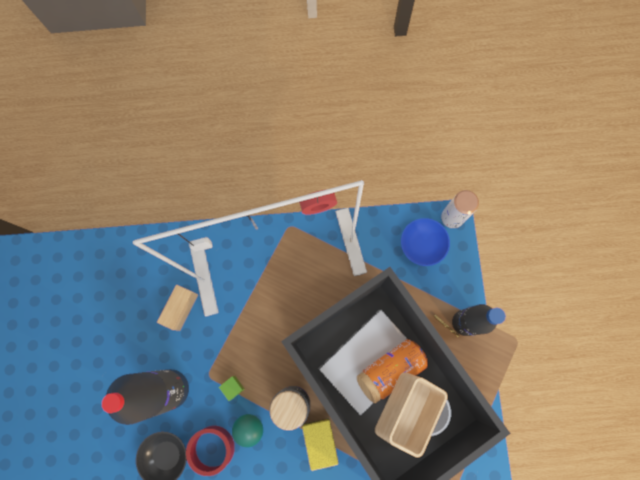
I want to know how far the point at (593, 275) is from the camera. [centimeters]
188.7
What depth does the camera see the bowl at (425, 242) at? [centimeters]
119.8
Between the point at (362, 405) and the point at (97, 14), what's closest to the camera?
point at (362, 405)
